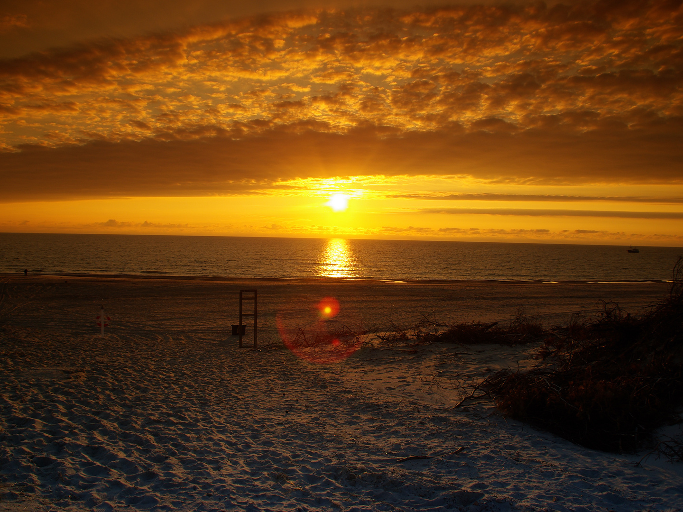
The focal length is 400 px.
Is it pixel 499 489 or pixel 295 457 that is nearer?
pixel 499 489

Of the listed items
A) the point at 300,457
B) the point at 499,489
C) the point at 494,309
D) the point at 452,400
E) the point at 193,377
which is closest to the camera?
the point at 499,489

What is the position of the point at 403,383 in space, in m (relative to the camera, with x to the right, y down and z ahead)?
(1.27, 2.61, 8.24)

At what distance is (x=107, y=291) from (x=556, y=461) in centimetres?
2855

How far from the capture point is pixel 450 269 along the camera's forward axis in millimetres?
64966

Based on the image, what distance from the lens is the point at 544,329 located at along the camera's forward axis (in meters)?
11.3

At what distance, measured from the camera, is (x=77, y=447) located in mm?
5357

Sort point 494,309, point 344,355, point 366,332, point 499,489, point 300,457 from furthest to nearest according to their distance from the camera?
point 494,309, point 366,332, point 344,355, point 300,457, point 499,489

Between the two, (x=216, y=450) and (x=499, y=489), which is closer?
(x=499, y=489)

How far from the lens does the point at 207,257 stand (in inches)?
3094

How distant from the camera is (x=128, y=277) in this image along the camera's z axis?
126 ft

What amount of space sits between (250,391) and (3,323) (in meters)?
14.3

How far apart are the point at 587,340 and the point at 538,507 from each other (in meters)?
4.78

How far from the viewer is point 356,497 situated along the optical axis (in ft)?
14.0

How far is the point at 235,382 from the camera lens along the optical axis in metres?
8.65

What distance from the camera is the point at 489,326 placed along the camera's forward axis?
10806 mm

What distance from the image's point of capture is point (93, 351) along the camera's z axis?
37.7 ft

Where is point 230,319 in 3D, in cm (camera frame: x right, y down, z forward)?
(-497, 287, 1794)

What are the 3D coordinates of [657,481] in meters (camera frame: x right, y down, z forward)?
(3.38, 2.42, 4.34)

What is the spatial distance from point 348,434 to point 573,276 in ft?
190

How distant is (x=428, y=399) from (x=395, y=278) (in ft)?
140

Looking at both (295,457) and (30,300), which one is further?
(30,300)

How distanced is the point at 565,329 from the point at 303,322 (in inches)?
435
